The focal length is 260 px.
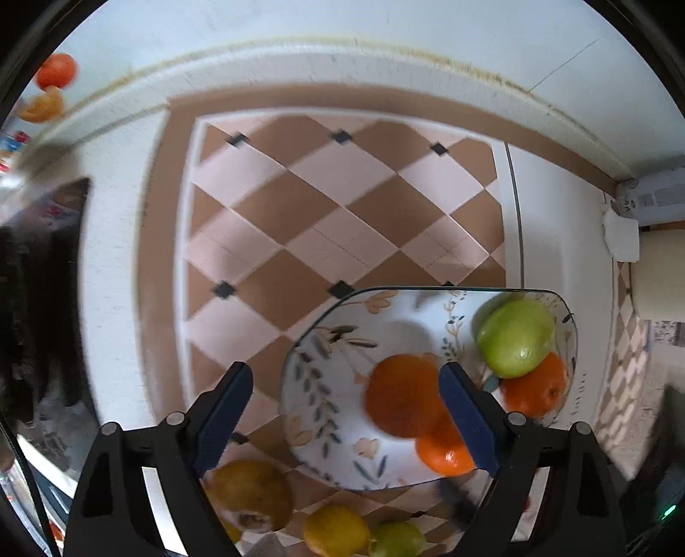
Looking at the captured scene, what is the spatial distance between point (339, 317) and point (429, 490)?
0.211 metres

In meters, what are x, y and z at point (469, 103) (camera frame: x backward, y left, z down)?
(-0.190, -0.123, -0.186)

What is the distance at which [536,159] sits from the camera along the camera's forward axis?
0.207 m

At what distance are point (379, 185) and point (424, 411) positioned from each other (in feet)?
0.528

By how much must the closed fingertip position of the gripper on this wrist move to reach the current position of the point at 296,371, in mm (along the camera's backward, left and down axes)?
(-29, 30, 16)

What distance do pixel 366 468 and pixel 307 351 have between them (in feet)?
0.365

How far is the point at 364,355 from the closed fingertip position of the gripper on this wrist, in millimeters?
53

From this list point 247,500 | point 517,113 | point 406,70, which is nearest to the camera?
point 247,500

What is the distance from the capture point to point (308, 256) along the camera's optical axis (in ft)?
0.601

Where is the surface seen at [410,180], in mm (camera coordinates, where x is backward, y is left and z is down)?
(-190, -52, -88)

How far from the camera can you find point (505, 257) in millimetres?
202

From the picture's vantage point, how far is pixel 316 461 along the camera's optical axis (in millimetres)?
161

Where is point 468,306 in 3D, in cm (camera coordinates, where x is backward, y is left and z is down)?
(-17.8, -9.1, 1.2)

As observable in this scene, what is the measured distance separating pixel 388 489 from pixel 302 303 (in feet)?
0.639

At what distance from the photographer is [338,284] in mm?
186

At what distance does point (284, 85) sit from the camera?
173 millimetres

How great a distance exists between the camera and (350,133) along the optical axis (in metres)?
0.184

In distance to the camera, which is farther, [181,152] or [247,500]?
[181,152]

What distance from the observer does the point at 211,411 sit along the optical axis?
76 mm

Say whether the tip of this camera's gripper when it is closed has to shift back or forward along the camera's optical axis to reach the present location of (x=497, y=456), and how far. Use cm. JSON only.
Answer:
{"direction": "back", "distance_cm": 7.2}

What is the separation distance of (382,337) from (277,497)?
143 mm

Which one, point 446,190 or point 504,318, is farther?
point 446,190

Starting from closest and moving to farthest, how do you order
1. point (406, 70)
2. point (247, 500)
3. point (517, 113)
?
1. point (247, 500)
2. point (406, 70)
3. point (517, 113)

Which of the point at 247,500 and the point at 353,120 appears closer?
the point at 247,500

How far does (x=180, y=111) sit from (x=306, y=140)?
0.132 meters

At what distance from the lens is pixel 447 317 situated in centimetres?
18.3

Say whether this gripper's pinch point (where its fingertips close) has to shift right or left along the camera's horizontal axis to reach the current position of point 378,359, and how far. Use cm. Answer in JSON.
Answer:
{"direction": "right", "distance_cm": 2.4}
